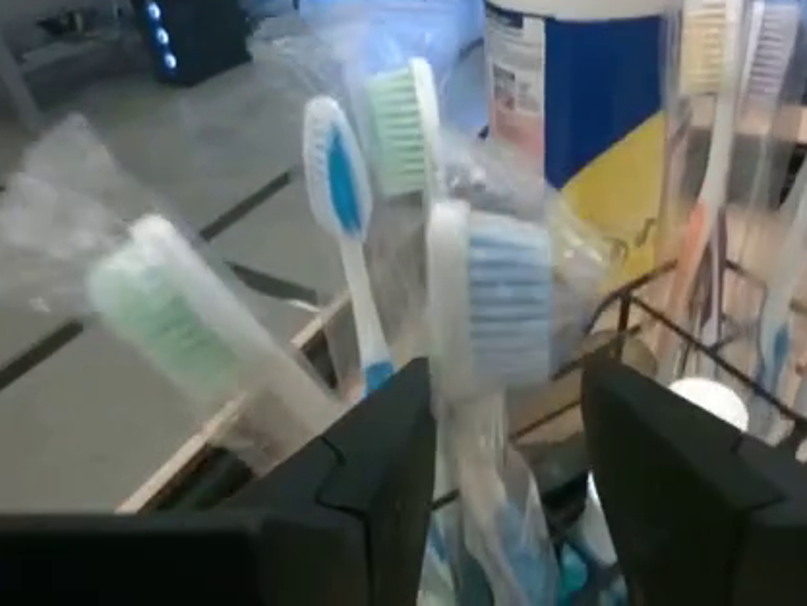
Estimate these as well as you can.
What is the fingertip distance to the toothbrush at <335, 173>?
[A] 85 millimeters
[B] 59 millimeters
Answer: [B]
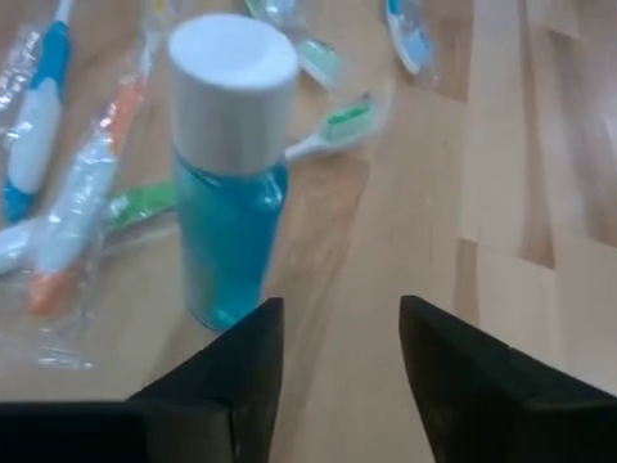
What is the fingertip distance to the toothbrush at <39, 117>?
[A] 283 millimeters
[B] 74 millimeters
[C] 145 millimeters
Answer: [C]
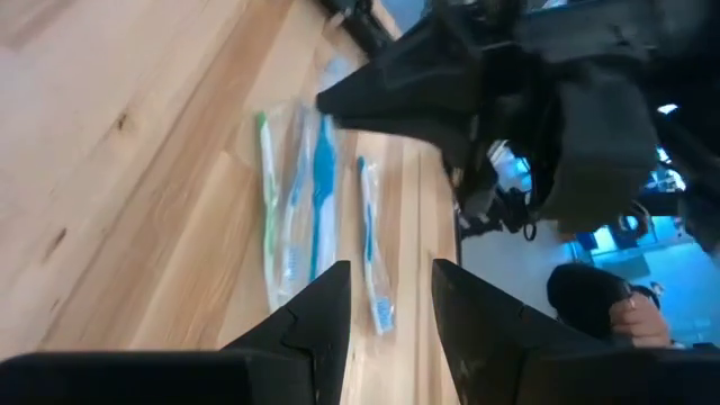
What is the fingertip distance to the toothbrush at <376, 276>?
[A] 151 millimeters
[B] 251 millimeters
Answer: [B]
